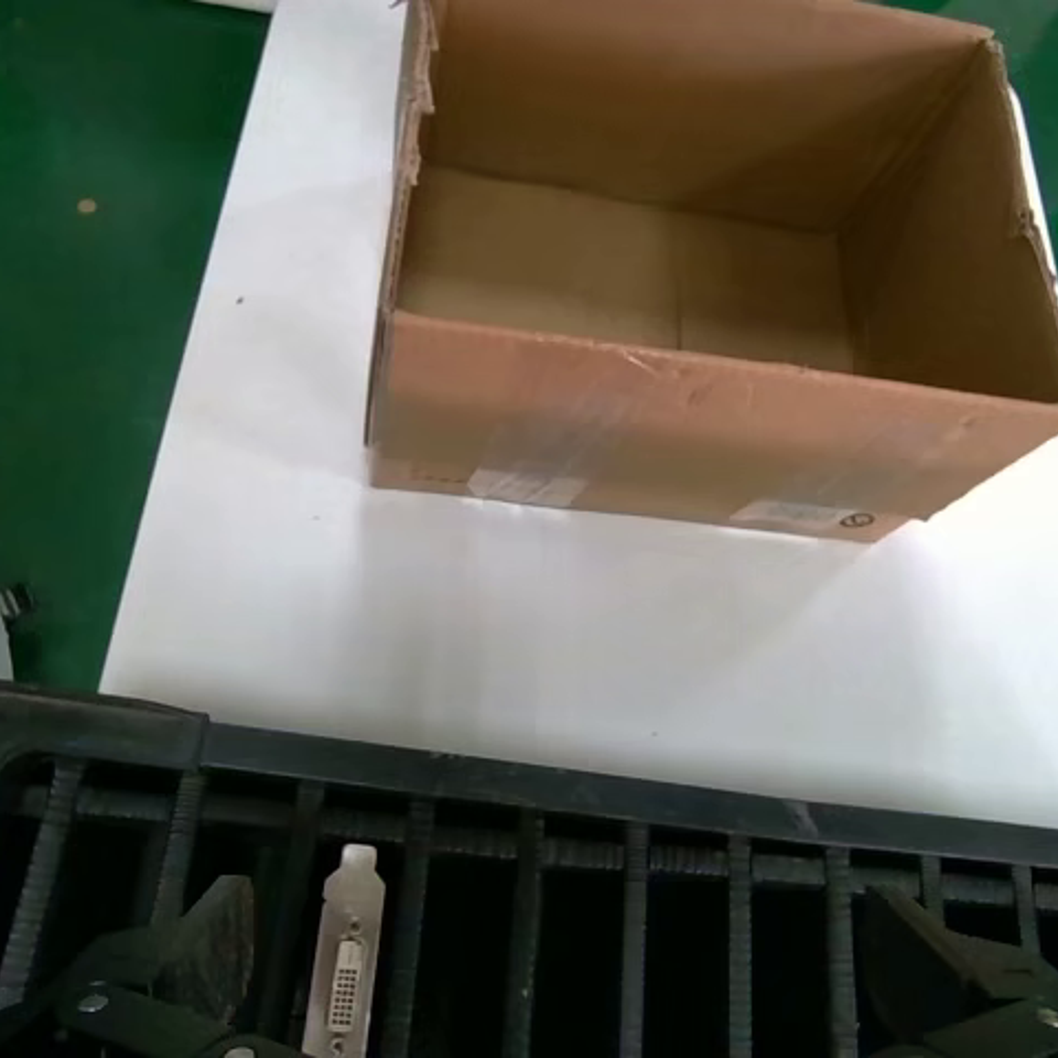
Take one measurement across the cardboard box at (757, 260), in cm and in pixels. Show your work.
True size: about 36.3 cm
Opposite edges: (396, 226), (1052, 289)
Size in pixels = sqrt((1052 - 396)^2 + (289 - 226)^2) = 659 px
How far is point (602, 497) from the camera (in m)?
0.473
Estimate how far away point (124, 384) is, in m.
1.184
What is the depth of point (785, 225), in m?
0.593
